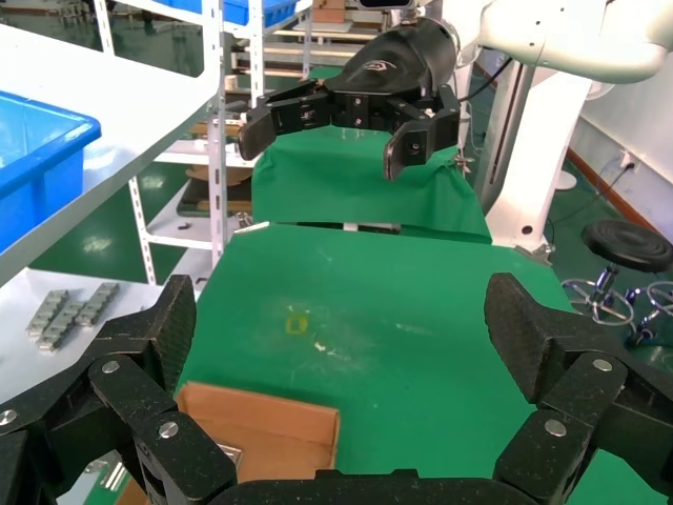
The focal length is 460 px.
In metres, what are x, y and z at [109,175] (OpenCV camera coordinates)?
(-0.219, -0.075, 0.428)

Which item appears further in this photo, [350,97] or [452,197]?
[452,197]

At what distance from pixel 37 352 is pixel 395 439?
0.60 meters

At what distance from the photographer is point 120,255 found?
2.18m

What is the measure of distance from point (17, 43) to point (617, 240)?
196.8 cm

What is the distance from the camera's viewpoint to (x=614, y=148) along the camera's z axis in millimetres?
3155

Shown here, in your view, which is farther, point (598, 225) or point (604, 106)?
point (604, 106)

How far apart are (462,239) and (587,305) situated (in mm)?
1126

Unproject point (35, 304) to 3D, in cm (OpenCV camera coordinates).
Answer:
(-57.0, 9.8, 82.4)

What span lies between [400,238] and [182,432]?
2.757ft

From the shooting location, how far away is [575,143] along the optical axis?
11.878ft

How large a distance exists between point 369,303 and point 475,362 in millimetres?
180

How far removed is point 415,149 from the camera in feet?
0.95

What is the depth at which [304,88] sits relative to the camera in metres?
0.35

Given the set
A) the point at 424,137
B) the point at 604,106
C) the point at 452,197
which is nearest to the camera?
the point at 424,137

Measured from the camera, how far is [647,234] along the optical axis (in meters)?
1.88

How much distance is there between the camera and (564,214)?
2983 mm

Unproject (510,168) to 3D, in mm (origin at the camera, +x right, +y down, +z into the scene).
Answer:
(683, -329, 1850)

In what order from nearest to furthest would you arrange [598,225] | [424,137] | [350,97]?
[424,137] → [350,97] → [598,225]

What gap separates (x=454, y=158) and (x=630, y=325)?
1.31 meters

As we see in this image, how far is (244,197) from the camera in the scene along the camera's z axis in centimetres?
172.4

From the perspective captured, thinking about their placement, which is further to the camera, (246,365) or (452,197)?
(452,197)

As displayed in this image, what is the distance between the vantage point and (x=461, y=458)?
518 millimetres
